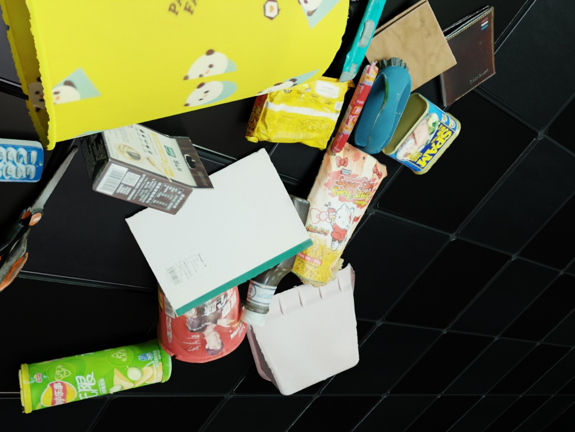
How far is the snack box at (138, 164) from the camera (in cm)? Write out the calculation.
Edges: (79, 146), (211, 182)
Actual size parallel to the image plane ~ 15.6 cm
Size in the image = sqrt((211 - 79)**2 + (182 - 146)**2) = 137 px
Focal length ~ 550 px
Depth = focal length * actual size / size in the image = 550 * 15.6 / 137 = 62.6 cm
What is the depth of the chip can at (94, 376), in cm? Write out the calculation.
Edges: (19, 390), (172, 362)
Actual size parallel to the image plane ~ 24.1 cm
Size in the image = sqrt((172 - 19)**2 + (390 - 362)**2) = 156 px
Depth = focal length * actual size / size in the image = 550 * 24.1 / 156 = 85.0 cm
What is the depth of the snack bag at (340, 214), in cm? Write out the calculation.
Edges: (365, 152), (301, 280)
Actual size parallel to the image plane ~ 21.8 cm
Size in the image = sqrt((365 - 301)**2 + (280 - 152)**2) = 143 px
Depth = focal length * actual size / size in the image = 550 * 21.8 / 143 = 83.8 cm
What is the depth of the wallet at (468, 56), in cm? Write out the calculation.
Edges: (492, 7), (444, 106)
Actual size parallel to the image plane ~ 15.9 cm
Size in the image = sqrt((492 - 444)**2 + (106 - 7)**2) = 110 px
Depth = focal length * actual size / size in the image = 550 * 15.9 / 110 = 79.5 cm
